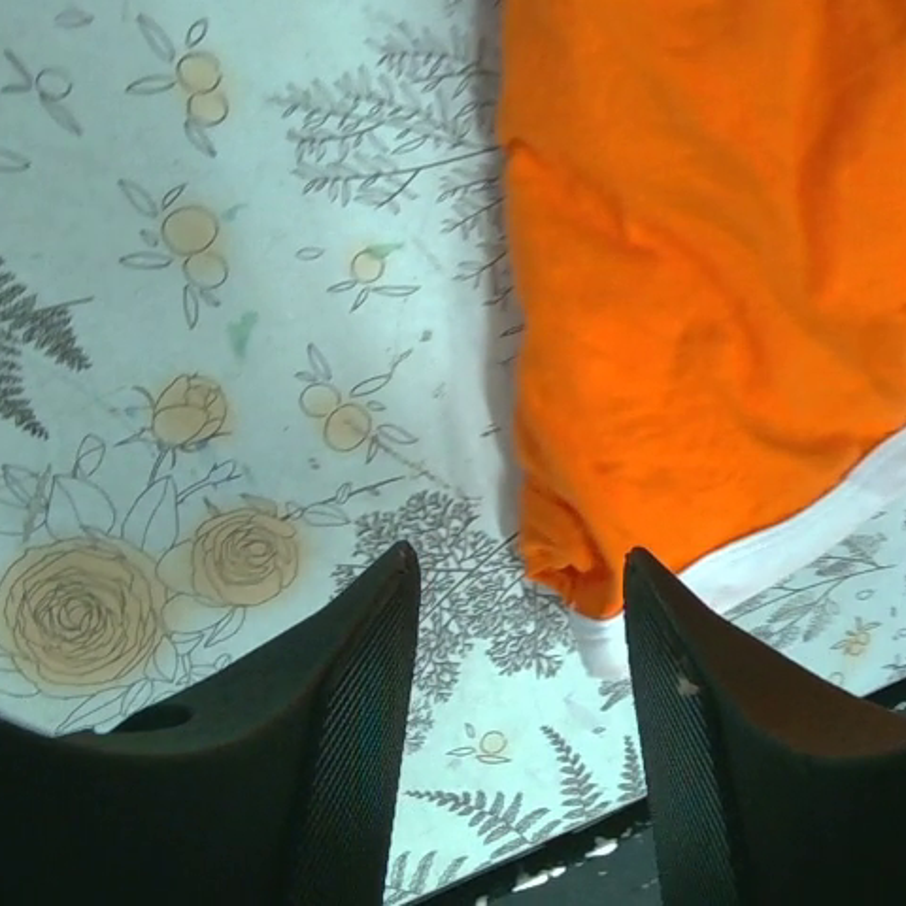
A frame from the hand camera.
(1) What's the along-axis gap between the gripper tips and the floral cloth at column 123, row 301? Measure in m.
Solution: 0.072 meters
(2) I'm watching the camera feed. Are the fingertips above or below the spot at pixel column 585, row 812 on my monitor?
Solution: above
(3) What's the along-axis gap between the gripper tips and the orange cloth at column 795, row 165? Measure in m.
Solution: 0.125 meters
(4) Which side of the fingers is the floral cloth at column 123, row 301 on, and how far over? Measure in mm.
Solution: left: 97 millimeters
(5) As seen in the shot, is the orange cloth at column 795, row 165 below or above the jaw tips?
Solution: above
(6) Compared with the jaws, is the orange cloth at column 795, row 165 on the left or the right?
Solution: right
